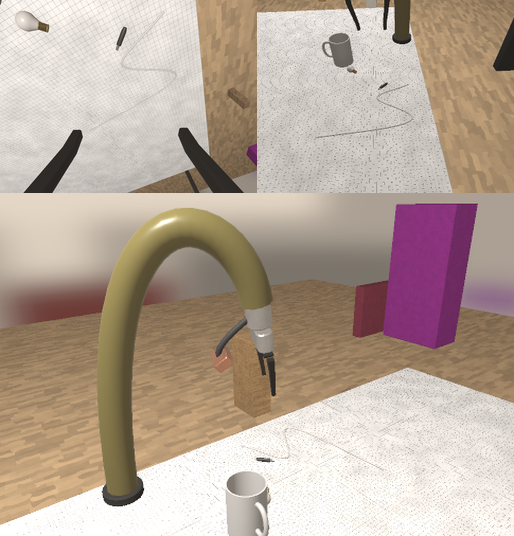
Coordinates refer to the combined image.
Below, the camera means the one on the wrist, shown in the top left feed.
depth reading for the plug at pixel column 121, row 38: 28.1 cm
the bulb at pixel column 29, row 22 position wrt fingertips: 15.4 cm to the left, 7.2 cm up, 16.6 cm forward
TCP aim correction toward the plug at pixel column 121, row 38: 1.4 cm to the left, 4.2 cm up
